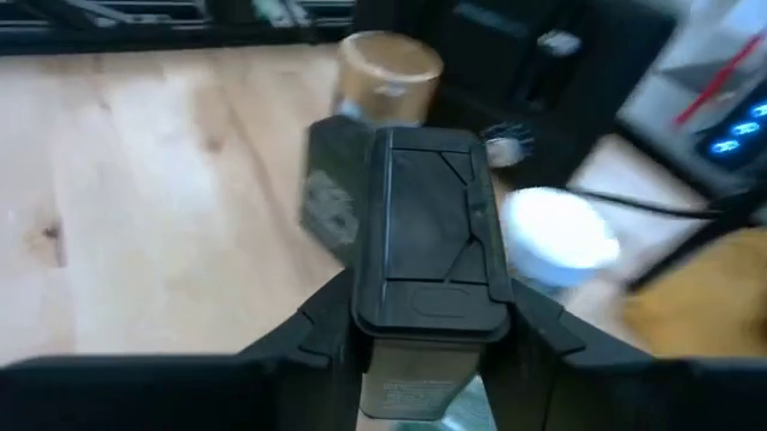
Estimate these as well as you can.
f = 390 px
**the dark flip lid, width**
about 3.1 cm

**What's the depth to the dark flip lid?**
about 7.8 cm

